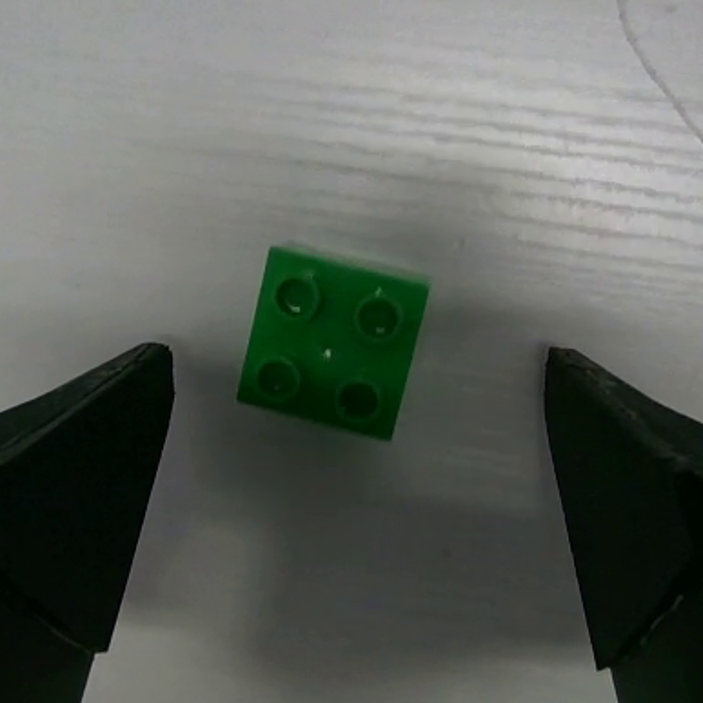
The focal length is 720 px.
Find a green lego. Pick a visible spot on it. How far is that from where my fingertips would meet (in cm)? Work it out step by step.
Where the fingertips would meet: pixel (354, 363), depth ≈ 14.9 cm
Green lego: pixel (335, 326), depth ≈ 13.5 cm
Ahead = object depth − fingertip depth = 13.5 − 14.9 = -1.4 cm
Right of the fingertips ≈ -0.3 cm
Down from the fingertips ≈ -0.9 cm
Distance = √(ahead² + right² + down²) = √((-1.4)² + (-0.3)² + (-0.9)²) = 1.7 cm
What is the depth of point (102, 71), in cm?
15.5
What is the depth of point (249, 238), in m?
0.156
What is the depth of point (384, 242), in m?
0.153
